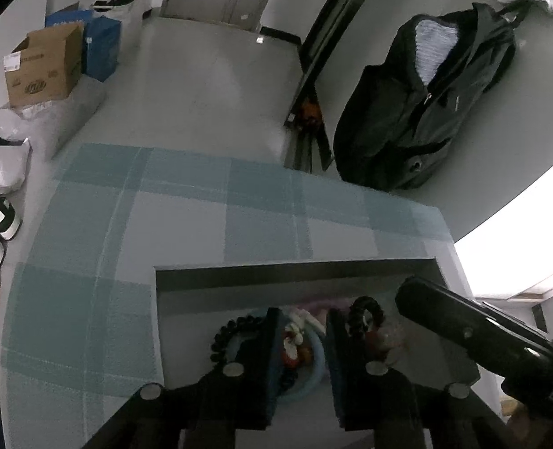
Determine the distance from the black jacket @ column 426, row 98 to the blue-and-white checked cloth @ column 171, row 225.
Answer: I'd say 41.7 cm.
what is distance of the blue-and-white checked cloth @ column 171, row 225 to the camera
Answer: Its depth is about 18.5 cm.
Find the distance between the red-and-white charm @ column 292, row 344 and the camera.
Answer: Its depth is about 13.8 cm.
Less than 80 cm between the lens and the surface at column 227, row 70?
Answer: No
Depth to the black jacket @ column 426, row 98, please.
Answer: Looks like 36.0 cm.
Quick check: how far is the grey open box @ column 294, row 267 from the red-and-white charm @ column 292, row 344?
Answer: Best guess: 4.5 cm.
